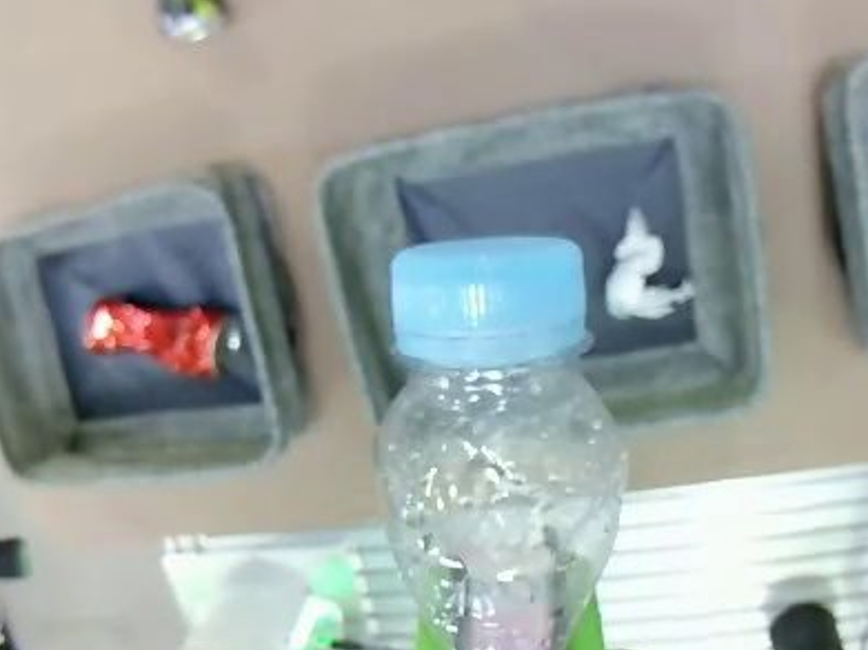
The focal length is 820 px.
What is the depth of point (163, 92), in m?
0.586
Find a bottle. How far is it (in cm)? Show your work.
Location: (502, 462)
Opposite edges: (404, 576), (611, 545)
Size in the image = sqrt((611 - 404)^2 + (576 - 545)^2) = 209 px
Physical size ≈ 3.1 cm
Distance = focal length * physical size / size in the image = 820 * 3.1 / 209 = 12.2 cm
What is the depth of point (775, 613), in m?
0.851
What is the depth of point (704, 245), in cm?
56.8
